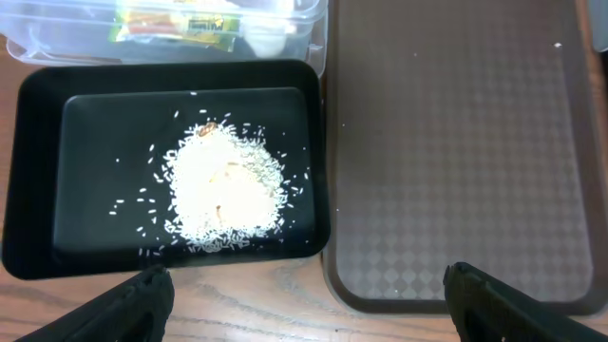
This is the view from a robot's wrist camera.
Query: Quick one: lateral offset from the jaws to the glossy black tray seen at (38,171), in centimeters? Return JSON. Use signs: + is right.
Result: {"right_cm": -24.5}
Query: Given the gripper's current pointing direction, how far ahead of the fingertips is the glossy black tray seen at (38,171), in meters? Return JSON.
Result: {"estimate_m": 0.180}
